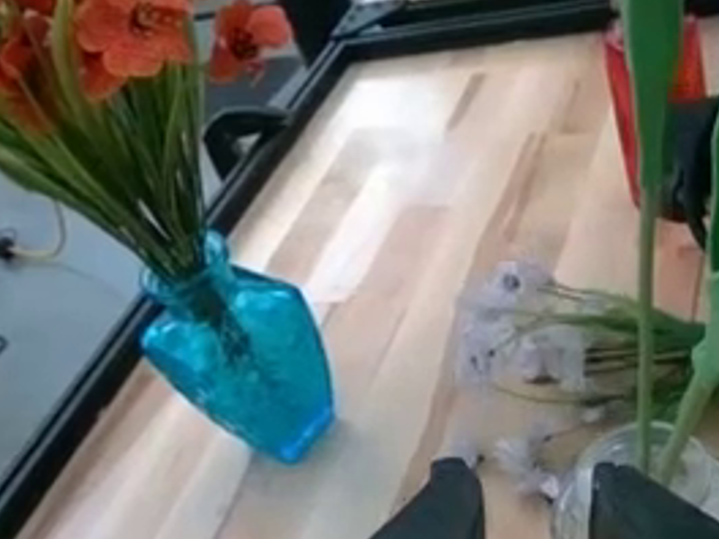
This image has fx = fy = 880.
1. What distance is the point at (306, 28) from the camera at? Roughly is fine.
Looks like 1728 mm.
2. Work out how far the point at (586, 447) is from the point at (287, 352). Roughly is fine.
approx 157 mm
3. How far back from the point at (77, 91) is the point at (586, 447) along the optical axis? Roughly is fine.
Looks like 99 mm.
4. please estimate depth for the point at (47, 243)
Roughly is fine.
I'd estimate 2680 mm.
